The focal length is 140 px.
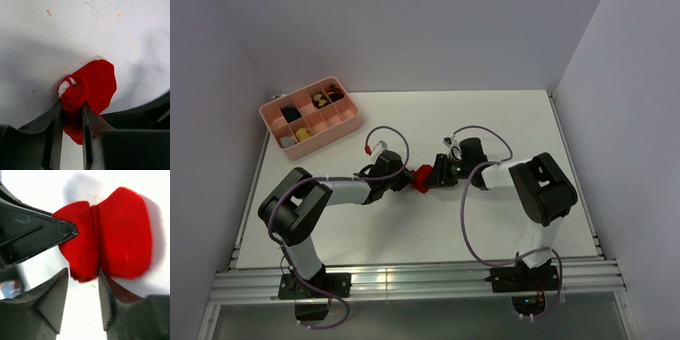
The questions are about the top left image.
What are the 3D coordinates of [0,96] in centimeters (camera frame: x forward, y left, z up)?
(11.7, 7.3, -1.0)

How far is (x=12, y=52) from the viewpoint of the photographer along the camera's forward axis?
11.4 cm

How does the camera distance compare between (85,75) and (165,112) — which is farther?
(165,112)

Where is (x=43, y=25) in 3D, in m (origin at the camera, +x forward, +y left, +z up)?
(0.126, 0.039, 0.055)

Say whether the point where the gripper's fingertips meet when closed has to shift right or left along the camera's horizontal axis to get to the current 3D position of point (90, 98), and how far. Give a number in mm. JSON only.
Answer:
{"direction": "right", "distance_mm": 19}

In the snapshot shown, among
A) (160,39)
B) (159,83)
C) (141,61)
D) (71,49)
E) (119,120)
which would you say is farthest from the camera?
(159,83)

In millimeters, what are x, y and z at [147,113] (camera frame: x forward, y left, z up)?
(191, -85, -38)

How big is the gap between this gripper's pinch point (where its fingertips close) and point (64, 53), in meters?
0.053

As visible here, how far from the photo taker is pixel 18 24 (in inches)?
4.40

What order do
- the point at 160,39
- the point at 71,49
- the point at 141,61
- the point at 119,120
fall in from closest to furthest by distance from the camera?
the point at 71,49 → the point at 119,120 → the point at 141,61 → the point at 160,39

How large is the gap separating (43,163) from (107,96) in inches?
5.52

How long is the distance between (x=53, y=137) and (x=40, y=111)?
0.073 m

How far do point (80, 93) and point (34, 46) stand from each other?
6.3 cm

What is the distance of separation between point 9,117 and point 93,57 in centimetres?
11.8

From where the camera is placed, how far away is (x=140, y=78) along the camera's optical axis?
0.947 feet

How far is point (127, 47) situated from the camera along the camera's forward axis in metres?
0.228

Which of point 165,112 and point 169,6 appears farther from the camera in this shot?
point 169,6

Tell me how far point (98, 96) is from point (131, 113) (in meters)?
0.051

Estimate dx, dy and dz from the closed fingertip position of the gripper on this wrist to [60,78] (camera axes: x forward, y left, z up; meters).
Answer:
(0.006, 0.015, 0.026)

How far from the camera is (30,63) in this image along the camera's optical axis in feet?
0.417

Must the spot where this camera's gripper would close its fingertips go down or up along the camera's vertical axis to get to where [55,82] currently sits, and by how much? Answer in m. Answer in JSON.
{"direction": "up", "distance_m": 0.021}

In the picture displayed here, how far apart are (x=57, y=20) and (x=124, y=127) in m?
0.162

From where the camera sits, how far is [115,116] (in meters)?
0.192

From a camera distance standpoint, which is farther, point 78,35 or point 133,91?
point 133,91

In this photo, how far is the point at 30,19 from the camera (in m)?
0.117

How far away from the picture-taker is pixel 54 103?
6.20 inches

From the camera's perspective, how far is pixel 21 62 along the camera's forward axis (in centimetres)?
12.1
